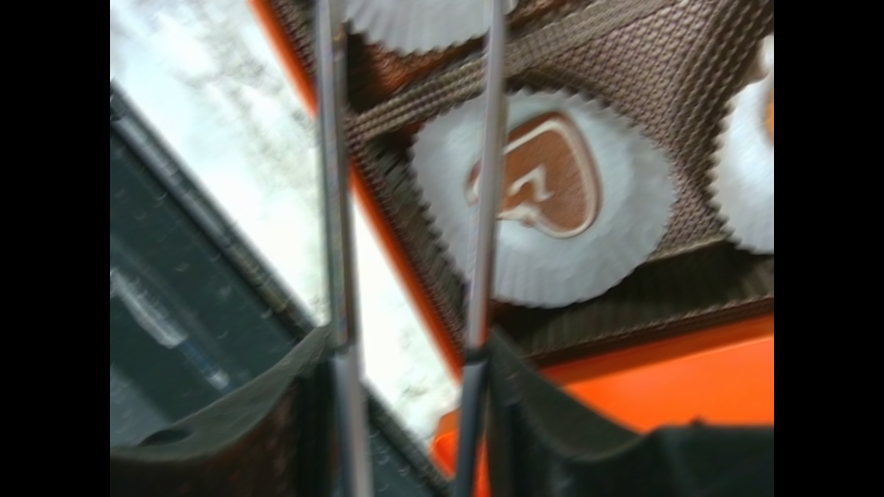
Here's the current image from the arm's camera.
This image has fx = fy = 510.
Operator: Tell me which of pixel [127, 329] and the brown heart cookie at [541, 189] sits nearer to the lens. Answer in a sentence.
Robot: Pretty sure it's the brown heart cookie at [541, 189].
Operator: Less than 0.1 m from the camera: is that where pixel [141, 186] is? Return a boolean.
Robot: false
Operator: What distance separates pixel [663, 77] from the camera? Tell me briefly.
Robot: Approximately 0.176 m.
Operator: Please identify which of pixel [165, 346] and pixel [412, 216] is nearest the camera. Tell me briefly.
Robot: Looks like pixel [412, 216].
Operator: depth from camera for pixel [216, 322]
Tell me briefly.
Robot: Roughly 0.280 m.
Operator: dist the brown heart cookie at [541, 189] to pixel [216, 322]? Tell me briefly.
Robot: Approximately 0.195 m.
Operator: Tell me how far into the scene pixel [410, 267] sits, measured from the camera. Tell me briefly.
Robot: Approximately 0.181 m.
